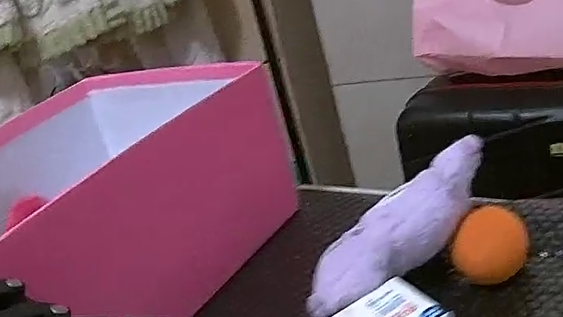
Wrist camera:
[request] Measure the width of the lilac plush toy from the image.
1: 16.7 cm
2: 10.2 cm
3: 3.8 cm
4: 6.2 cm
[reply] 3
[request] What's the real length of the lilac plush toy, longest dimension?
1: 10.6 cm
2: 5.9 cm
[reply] 1
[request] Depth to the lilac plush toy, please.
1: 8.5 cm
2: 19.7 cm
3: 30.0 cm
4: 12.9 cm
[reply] 3
